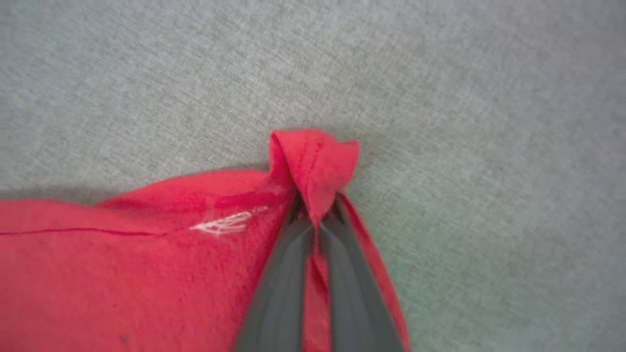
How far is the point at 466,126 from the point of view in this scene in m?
0.097

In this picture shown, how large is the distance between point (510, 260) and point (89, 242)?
0.174 meters

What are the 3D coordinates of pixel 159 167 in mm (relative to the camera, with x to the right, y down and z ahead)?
(-60, -3, 94)

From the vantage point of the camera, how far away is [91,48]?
3.52 inches

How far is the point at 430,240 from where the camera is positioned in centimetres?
9.9

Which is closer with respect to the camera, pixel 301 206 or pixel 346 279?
pixel 346 279

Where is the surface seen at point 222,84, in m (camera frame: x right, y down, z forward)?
(-0.034, -0.035, 0.092)

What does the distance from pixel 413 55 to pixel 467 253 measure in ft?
0.282

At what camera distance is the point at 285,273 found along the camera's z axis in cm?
6.2

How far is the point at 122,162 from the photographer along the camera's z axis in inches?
3.66

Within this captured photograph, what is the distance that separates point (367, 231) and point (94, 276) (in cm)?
10.7

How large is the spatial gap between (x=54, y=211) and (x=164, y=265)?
46mm

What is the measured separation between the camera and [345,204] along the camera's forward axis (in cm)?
9.6

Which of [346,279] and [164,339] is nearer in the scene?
[346,279]

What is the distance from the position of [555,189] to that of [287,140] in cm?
11.8

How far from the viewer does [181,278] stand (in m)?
0.091

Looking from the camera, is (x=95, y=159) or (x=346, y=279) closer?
(x=346, y=279)

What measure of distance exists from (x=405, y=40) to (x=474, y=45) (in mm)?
29

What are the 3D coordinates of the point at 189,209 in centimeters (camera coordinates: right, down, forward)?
(-4.7, 1.4, 9.1)

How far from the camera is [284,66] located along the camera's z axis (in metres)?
0.093

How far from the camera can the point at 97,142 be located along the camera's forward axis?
0.303 feet
